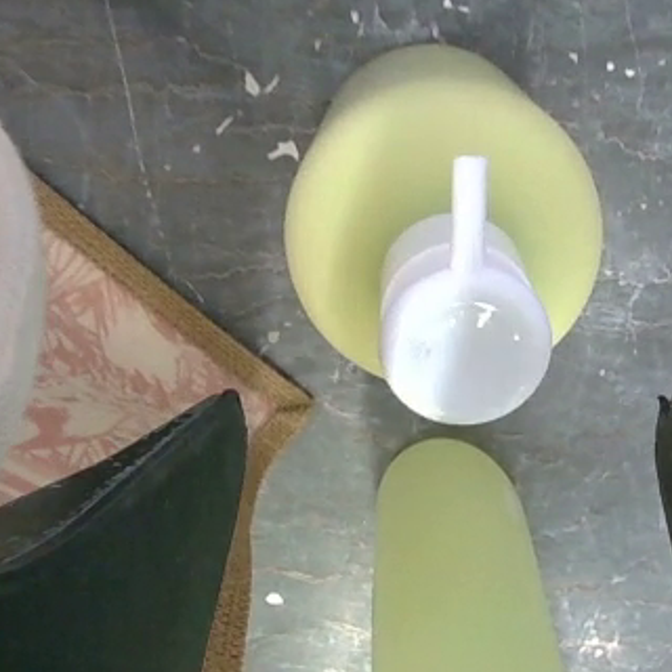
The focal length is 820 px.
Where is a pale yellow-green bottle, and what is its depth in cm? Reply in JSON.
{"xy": [427, 108], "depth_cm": 17.8}
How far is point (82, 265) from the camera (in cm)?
30.0
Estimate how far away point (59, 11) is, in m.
0.27
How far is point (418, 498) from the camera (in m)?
0.31
